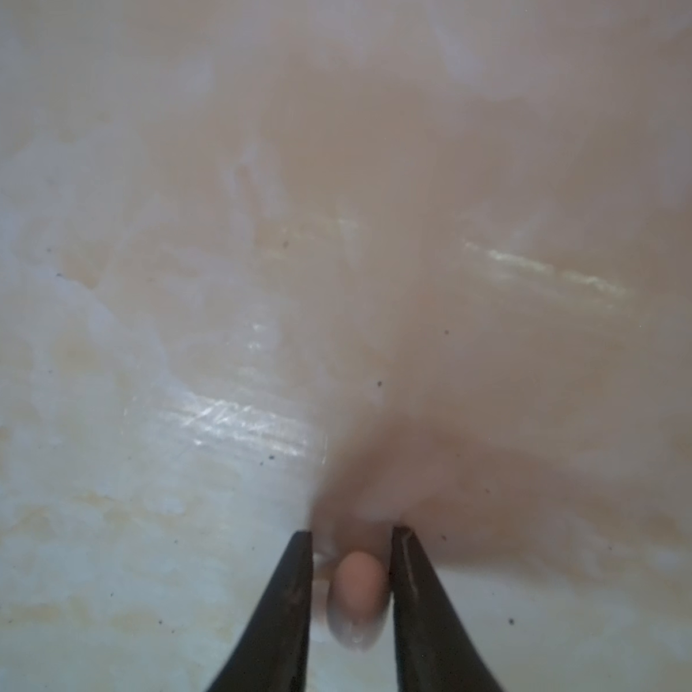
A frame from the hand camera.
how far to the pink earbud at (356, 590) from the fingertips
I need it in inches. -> 0.3 inches
